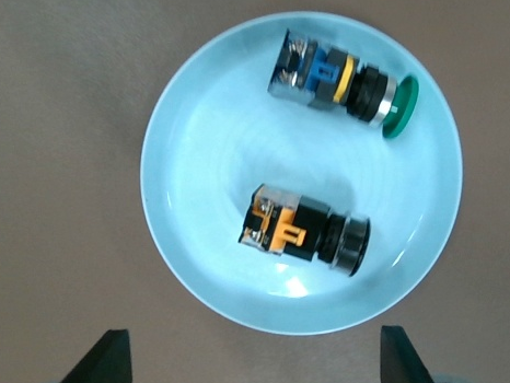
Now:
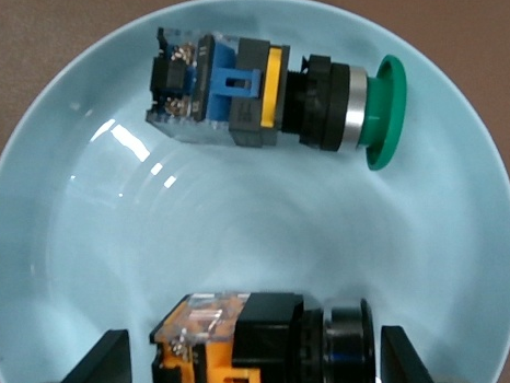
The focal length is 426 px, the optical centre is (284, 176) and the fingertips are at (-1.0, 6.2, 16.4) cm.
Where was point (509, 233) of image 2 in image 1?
[453, 196]
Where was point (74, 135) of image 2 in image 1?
[207, 78]
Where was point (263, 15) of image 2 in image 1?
[342, 31]
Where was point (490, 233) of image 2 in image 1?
[443, 194]
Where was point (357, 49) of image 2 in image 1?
[393, 65]
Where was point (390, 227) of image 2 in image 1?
[385, 175]
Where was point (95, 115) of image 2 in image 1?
[223, 68]
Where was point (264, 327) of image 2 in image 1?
[314, 212]
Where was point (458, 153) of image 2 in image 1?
[436, 142]
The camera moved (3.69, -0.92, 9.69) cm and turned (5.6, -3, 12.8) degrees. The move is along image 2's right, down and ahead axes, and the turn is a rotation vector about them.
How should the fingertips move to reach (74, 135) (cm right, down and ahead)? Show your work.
Match in image 1: (207, 78)
Lens distortion: small
Without the rotation = (207, 78) rotated by (-5.6, 3, -12.8) degrees = (216, 138)
Disparity in x = 216 - 74 = 142 px
Pixels from centre = 216 - 284 = -68 px
Depth = (focal length * move right - pixels from centre * move ahead) / disparity = (426 * 3.69 - (-68) * 9.69) / 142 = (1571.94 - (-658.92)) / 142 = 2230.86 / 142 = 15.7 cm
Right of the camera = (x - centre x) * depth / focal length = (74 - 284) * 15.7 / 426 = -7.7 cm
Down from the camera = (y - centre y) * depth / focal length = (135 - 176) * 15.7 / 426 = -1.5 cm
Offset = (right, down, depth) - fingertips = (-7.7, -1.5, 15.7) - (-1.0, 6.2, 16.4) = (-6.7, -7.7, -0.7) cm
Would closing now pinch that exact spot? no
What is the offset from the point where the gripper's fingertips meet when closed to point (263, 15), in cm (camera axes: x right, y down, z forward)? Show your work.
Match in image 1: (342, 31)
Lens distortion: small
Without the rotation = (342, 31) rotated by (-5.6, 3, -12.8) degrees = (334, 64)
Disparity in x = 334 - 263 = 71 px
Pixels from centre = 334 - 284 = 50 px
Depth = (focal length * move right - pixels from centre * move ahead) / disparity = (426 * 3.69 - 50 * 9.69) / 71 = (1571.94 - 484.5) / 71 = 1087.44 / 71 = 15.3 cm
Right of the camera = (x - centre x) * depth / focal length = (263 - 284) * 15.3 / 426 = -0.8 cm
Down from the camera = (y - centre y) * depth / focal length = (15 - 176) * 15.3 / 426 = -5.8 cm
Offset = (right, down, depth) - fingertips = (-0.8, -5.8, 15.3) - (-1.0, 6.2, 16.4) = (0.2, -12.0, -1.1) cm
Would closing now pinch that exact spot? no
